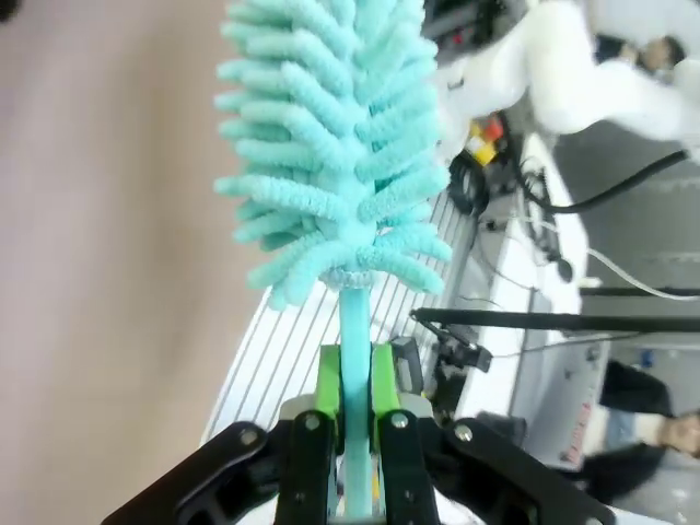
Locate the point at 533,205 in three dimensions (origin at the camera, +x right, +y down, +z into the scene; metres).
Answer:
(0.473, -0.164, 0.943)

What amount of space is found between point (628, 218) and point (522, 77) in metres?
2.524

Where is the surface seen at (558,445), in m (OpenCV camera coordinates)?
(0.514, 0.437, 0.818)

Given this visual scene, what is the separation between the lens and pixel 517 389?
885 mm

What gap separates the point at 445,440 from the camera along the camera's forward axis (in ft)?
0.309

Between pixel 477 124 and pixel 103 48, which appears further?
pixel 477 124

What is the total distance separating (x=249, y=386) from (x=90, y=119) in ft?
1.406

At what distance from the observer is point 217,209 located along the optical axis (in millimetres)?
392

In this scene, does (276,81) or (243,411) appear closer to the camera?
(276,81)

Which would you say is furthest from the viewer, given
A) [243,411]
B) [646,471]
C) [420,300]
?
[646,471]

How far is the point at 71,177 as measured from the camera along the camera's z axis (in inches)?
11.53

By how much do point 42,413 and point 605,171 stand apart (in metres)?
3.518

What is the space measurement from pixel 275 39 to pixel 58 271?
12.31 inches

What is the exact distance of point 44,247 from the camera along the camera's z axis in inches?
10.92

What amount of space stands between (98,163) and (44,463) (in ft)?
0.954

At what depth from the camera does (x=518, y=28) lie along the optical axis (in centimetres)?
55.6

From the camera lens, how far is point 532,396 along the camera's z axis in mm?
930

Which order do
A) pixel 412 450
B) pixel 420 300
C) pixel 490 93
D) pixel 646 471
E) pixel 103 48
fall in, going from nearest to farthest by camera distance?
pixel 412 450, pixel 103 48, pixel 490 93, pixel 420 300, pixel 646 471

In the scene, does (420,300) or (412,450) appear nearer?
(412,450)

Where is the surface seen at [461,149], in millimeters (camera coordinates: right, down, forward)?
(239, -256, 805)

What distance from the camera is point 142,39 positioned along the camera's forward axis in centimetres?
32.5

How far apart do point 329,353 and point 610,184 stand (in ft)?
10.851

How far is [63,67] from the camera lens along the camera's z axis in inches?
10.81
